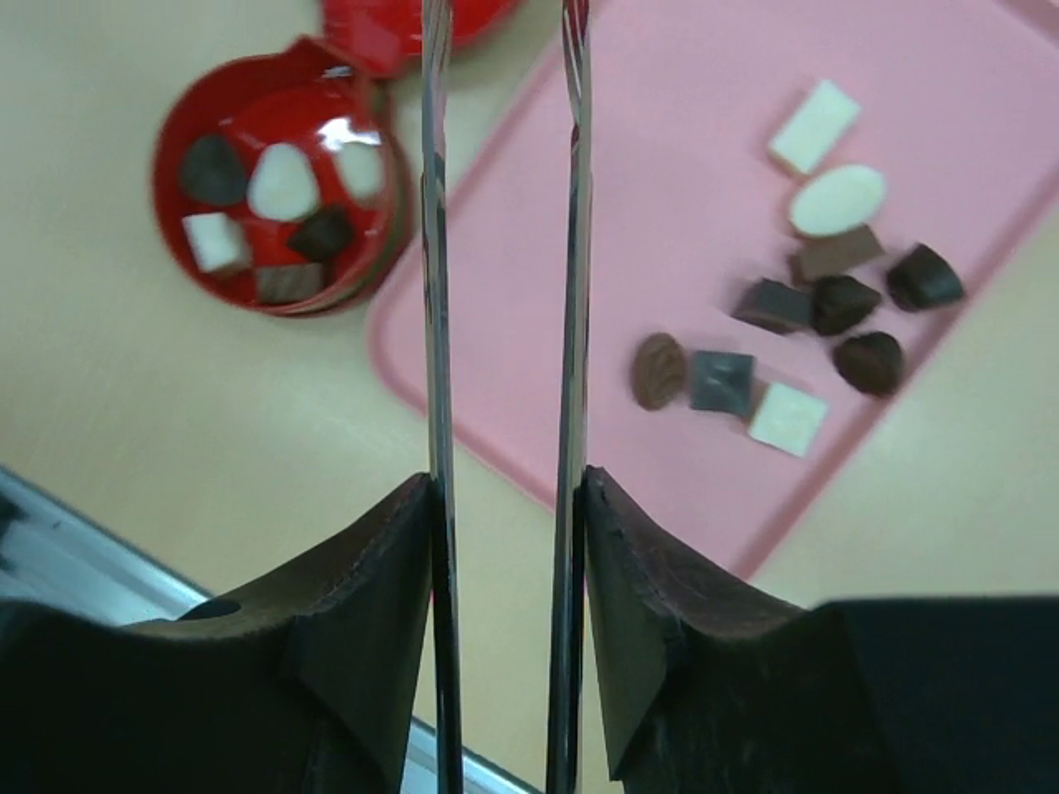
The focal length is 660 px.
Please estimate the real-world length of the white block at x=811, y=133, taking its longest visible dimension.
Roughly 3.9 cm.
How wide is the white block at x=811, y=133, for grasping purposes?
The white block at x=811, y=133: about 2.2 cm.
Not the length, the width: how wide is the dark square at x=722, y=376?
Somewhere near 2.7 cm.
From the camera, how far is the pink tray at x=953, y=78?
About 28.4 cm.
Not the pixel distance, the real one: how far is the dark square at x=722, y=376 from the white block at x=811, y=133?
It comes to 11.3 cm.
